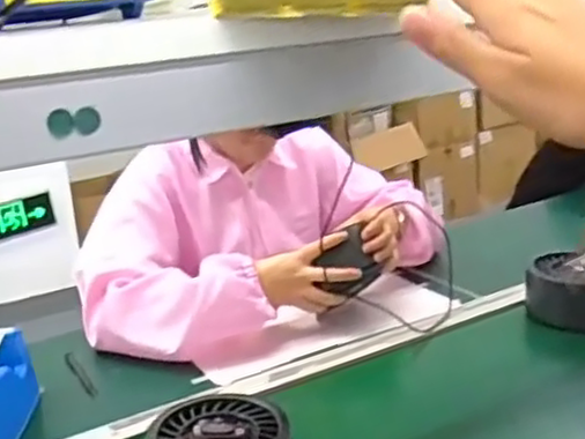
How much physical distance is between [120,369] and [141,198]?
266mm

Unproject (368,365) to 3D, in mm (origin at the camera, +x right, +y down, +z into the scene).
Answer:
(115, 222, 1191)

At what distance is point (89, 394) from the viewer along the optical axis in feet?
3.286

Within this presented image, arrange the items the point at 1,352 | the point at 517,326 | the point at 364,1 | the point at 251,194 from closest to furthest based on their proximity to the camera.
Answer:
1. the point at 364,1
2. the point at 1,352
3. the point at 517,326
4. the point at 251,194

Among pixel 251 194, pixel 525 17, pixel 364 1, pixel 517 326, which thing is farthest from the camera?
pixel 251 194

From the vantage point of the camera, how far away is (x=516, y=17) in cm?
33.7

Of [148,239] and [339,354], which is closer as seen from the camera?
[339,354]

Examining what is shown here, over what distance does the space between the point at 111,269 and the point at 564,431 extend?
69.4cm

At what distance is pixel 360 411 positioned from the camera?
1189 mm

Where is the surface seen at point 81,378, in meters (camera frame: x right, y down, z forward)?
(-0.281, 0.212, 1.030)

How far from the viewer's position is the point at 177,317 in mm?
1050

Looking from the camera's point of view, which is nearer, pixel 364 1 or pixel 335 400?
pixel 364 1

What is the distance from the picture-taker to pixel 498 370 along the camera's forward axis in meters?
1.162

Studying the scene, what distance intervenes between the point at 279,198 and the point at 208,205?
0.488 feet

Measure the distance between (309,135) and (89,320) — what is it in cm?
51.1

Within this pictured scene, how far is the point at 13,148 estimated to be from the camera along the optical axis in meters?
0.393

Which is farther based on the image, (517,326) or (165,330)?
(517,326)

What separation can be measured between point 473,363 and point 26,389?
636mm

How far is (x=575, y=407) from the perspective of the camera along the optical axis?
1.137m

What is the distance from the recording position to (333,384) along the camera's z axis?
1.187m

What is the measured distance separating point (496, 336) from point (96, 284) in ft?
1.921

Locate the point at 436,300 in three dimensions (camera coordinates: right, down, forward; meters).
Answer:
(0.223, 0.127, 1.221)

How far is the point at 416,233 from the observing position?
1.241m
